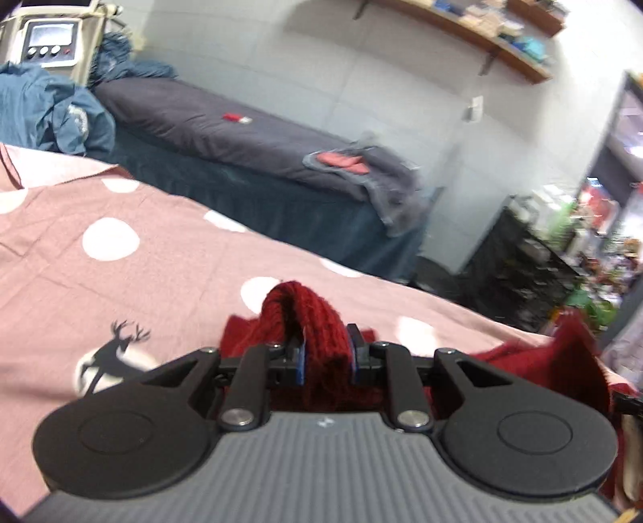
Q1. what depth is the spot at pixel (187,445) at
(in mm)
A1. 48 millimeters or so.

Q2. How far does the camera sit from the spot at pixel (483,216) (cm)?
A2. 125.5 centimeters.

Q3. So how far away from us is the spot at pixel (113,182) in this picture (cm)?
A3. 34.9 centimeters, roughly.

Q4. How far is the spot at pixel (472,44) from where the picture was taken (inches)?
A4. Roughly 37.7 inches from the viewpoint.

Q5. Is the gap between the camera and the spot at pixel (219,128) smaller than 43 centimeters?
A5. No.

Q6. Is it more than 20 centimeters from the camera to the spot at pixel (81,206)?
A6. Yes.

